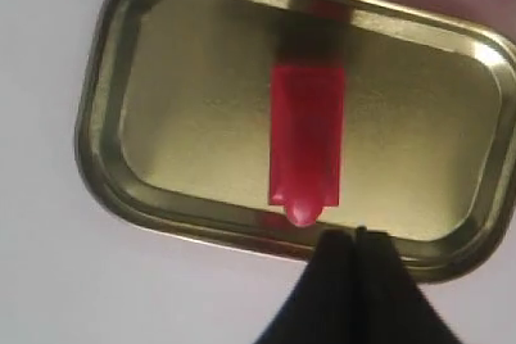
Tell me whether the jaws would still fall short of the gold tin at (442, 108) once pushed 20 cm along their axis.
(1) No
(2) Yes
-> (1) No
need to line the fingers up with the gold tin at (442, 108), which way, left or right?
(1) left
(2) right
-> (2) right
